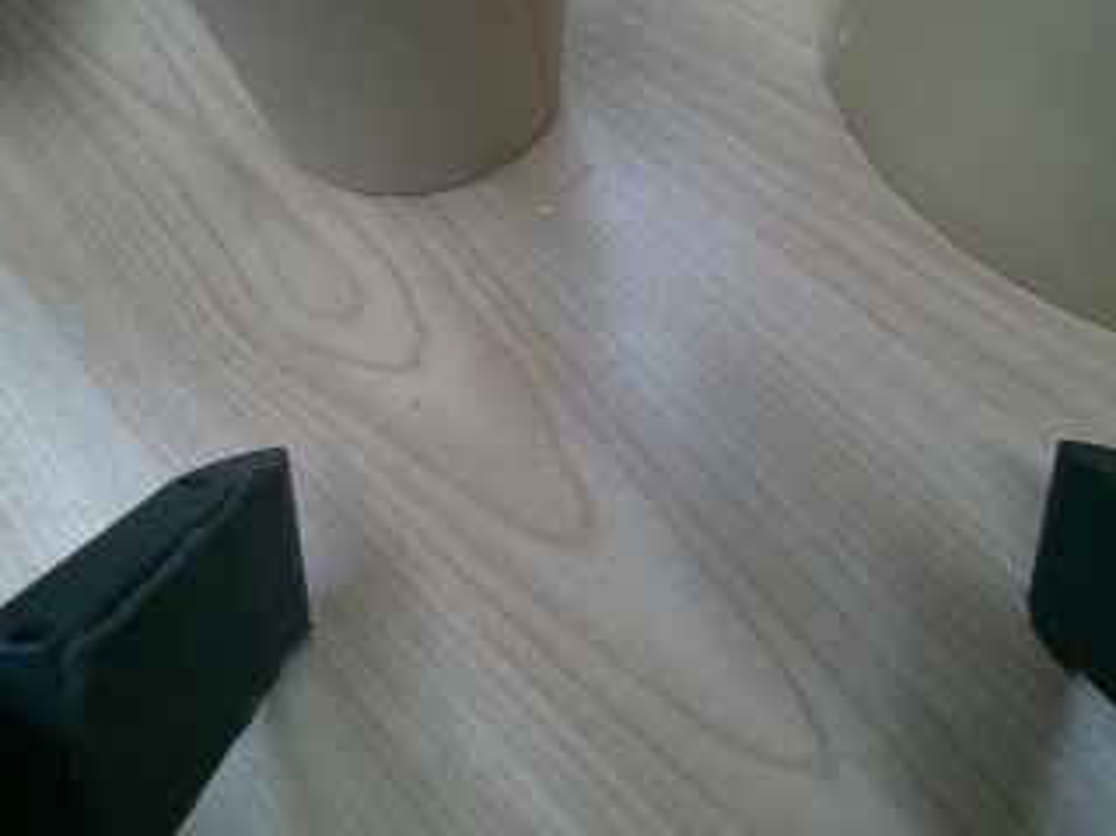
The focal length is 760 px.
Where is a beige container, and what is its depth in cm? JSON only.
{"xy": [404, 85], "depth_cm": 10.8}
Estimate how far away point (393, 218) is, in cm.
12.5
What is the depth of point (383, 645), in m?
0.094
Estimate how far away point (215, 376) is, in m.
0.111
